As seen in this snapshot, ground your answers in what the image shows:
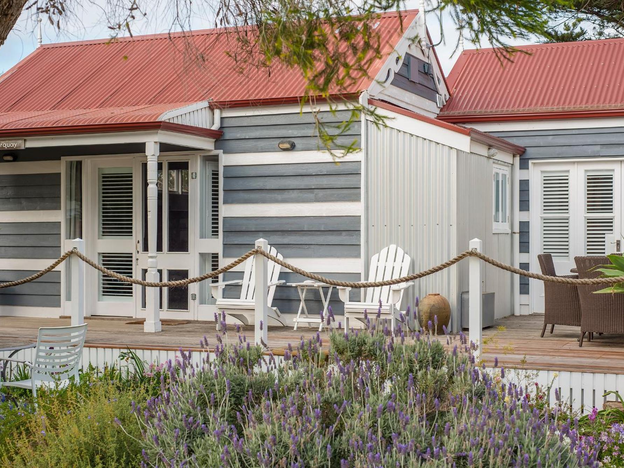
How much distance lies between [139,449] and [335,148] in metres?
5.71

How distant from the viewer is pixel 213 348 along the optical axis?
24.0 ft

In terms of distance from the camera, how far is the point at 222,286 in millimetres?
9357

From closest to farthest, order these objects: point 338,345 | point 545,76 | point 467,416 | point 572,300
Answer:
point 467,416, point 338,345, point 572,300, point 545,76

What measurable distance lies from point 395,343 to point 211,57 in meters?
7.82

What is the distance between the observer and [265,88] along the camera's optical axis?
32.4 ft

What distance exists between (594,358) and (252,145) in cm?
471

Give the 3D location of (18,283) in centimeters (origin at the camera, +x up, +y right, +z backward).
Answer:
(-48, -285, -798)

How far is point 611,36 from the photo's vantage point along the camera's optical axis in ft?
61.9

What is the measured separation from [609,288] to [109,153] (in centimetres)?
632

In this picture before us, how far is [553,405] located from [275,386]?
3251 millimetres

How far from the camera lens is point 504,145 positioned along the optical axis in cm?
1021

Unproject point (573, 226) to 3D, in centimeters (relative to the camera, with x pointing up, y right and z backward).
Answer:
(10, 348, -1093)

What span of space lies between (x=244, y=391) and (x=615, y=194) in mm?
8246

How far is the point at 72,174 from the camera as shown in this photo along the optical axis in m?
10.7

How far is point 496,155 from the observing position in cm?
1022

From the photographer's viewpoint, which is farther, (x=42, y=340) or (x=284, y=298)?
(x=284, y=298)

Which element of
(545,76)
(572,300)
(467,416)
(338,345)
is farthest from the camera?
(545,76)

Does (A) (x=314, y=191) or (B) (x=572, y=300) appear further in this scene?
(A) (x=314, y=191)

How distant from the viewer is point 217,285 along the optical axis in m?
9.30

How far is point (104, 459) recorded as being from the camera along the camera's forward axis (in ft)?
13.0

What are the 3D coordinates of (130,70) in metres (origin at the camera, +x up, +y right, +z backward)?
(2.28, -2.53, -11.45)

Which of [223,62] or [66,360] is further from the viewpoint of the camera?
[223,62]
